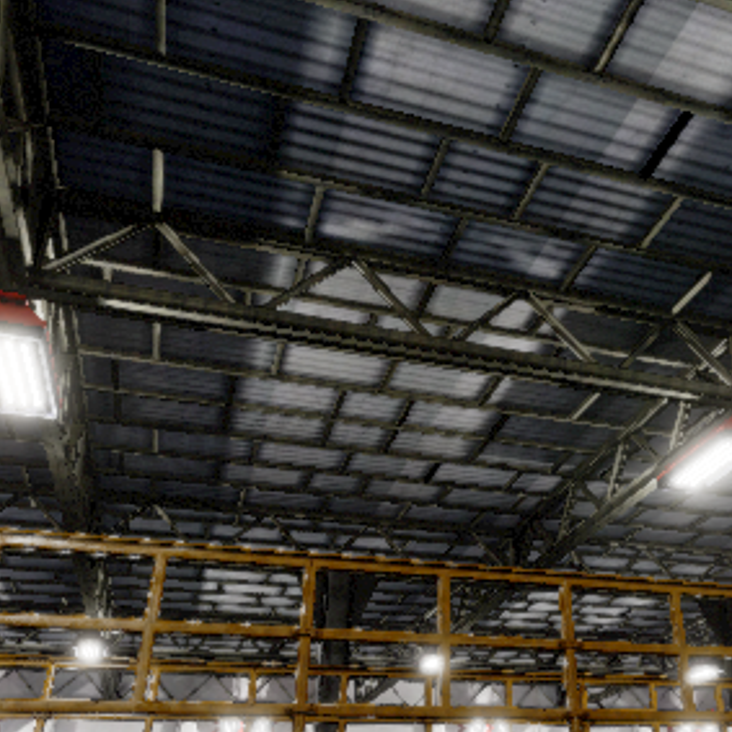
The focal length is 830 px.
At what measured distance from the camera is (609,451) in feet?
40.7

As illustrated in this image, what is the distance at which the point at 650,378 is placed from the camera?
28.9 feet

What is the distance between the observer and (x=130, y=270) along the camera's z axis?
9.35m

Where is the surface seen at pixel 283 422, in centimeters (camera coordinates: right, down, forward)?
(-110, 85, 1243)

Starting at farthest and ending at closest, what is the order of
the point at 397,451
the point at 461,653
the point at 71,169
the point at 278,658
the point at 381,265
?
the point at 461,653 → the point at 278,658 → the point at 397,451 → the point at 381,265 → the point at 71,169

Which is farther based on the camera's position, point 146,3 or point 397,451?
point 397,451

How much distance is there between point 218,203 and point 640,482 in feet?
22.3

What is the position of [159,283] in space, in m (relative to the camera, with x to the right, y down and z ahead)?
(-2.16, -0.89, 9.64)

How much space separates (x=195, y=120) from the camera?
24.8ft

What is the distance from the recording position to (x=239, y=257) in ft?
30.0

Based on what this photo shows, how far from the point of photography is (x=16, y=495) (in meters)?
14.5

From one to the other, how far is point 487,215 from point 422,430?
4.80 m

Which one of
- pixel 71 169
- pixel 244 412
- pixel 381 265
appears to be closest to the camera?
pixel 71 169

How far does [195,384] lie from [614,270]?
5.77m

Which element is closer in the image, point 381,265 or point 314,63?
point 314,63

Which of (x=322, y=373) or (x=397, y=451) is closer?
(x=322, y=373)

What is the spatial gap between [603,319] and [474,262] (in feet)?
6.31

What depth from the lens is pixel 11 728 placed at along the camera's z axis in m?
26.4

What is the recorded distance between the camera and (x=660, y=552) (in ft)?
54.1

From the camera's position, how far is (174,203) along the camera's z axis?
8.49m

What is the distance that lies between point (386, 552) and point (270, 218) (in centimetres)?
1027

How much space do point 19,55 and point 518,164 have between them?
4114mm

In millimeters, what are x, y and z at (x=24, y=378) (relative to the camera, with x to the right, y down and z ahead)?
(-3138, 142, 8571)
